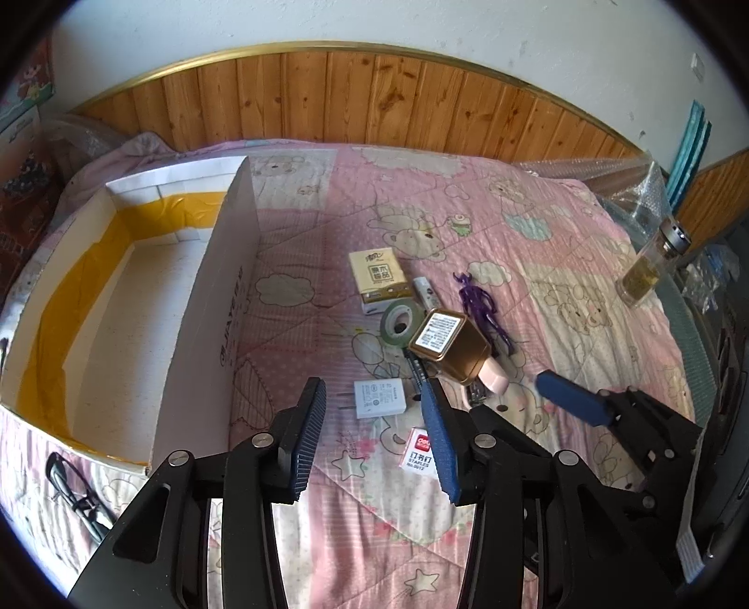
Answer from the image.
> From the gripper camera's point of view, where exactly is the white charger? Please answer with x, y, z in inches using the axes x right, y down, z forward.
[0.3, 2.9, 9.3]
